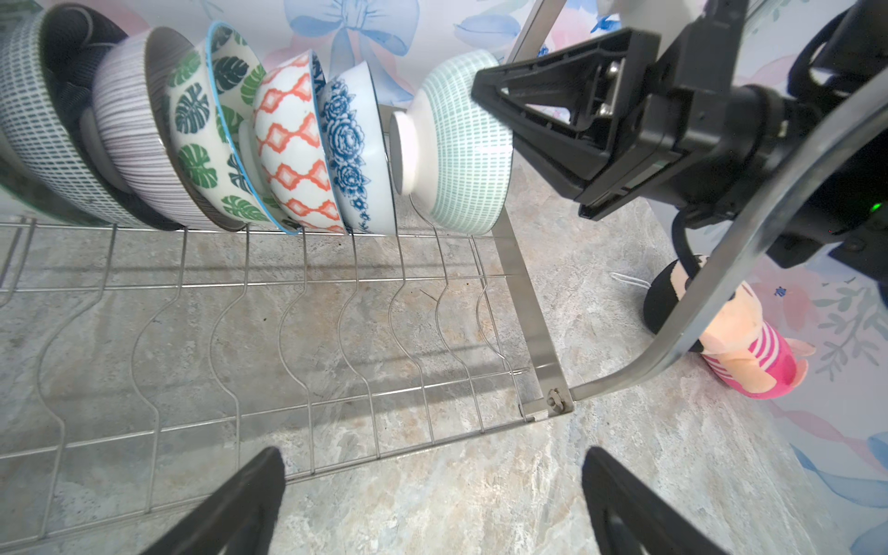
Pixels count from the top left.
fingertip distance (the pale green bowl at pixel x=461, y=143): 15.4 cm
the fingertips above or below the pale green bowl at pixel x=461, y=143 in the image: below
